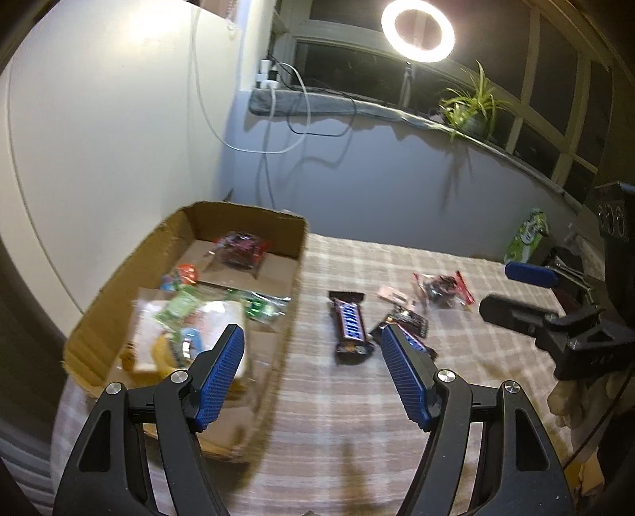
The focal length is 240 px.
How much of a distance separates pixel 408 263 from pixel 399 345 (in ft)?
0.932

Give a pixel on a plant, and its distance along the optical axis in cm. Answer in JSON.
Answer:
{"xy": [472, 106], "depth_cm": 52.0}

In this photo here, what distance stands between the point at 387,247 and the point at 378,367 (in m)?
0.211

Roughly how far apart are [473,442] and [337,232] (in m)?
0.750

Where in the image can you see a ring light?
(417, 29)

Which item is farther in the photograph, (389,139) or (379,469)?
(389,139)

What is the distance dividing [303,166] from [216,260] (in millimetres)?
505

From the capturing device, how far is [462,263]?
378 millimetres

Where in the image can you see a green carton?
[528, 237]

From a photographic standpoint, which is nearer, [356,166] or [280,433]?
[280,433]

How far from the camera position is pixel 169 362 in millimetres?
140

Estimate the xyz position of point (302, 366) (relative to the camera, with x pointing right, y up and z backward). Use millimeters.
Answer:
(-10, -95, -213)

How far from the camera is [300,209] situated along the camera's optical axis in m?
0.791

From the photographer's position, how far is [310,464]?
14.3cm

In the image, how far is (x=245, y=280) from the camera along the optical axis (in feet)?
0.902

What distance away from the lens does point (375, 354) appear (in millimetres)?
233

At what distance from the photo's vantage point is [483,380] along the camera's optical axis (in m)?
0.211

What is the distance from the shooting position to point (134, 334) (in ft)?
0.508

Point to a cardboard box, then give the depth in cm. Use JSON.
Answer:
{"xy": [277, 317], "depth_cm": 24.6}

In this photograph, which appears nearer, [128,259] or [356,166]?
[128,259]

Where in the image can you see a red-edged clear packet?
(443, 286)

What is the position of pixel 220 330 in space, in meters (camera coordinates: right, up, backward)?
(-0.076, -0.055, -0.186)
